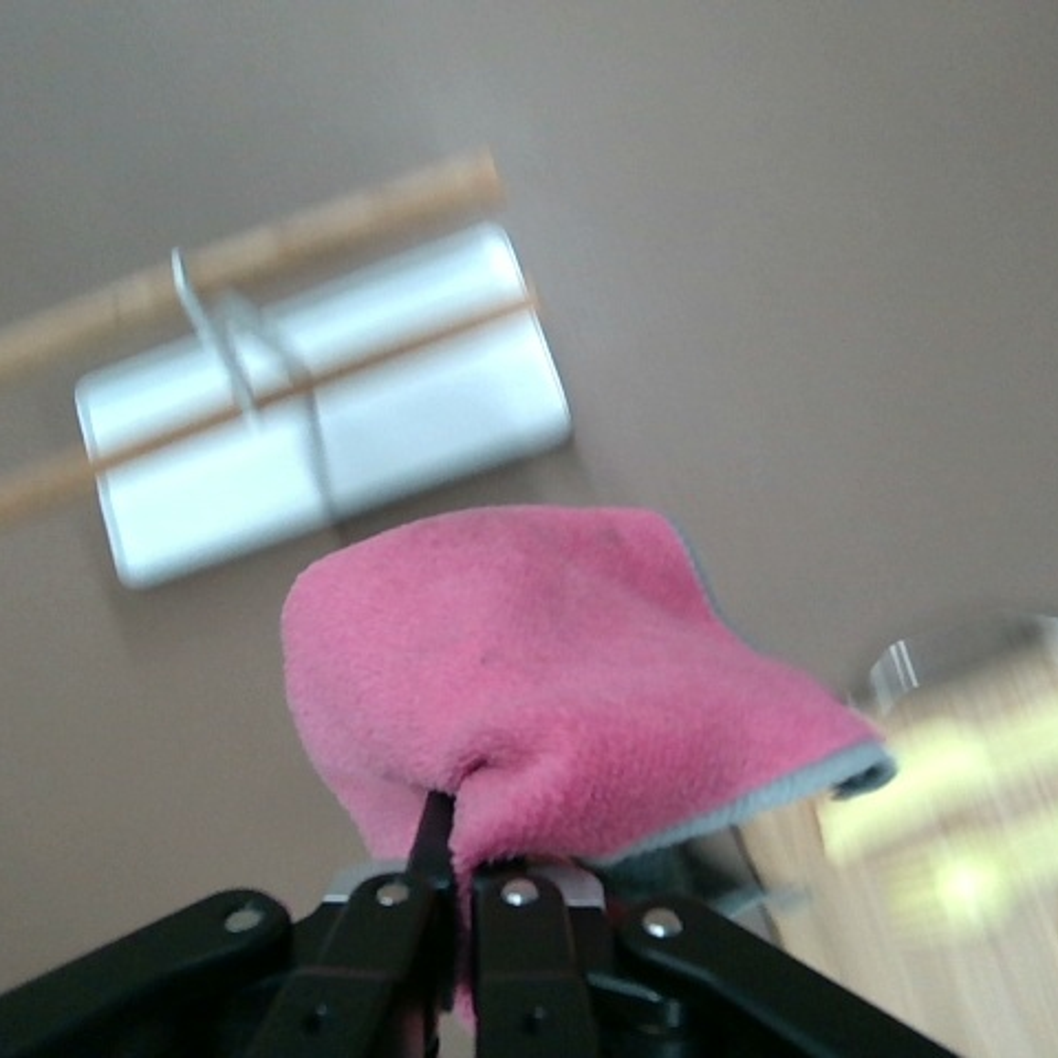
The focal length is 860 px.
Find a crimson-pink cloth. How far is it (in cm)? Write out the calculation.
Location: (532, 662)
Opposite edges: (525, 507), (625, 856)
Apparent size = sqrt((625 - 525)^2 + (856 - 507)^2) = 363 px
Physical size: about 6.5 cm
Depth = focal length * physical size / apparent size = 860 * 6.5 / 363 = 15.4 cm
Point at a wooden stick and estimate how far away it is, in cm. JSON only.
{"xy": [139, 303], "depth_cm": 30.8}
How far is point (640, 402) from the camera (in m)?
0.421
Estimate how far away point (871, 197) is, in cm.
42.0
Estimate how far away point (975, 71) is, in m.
0.422
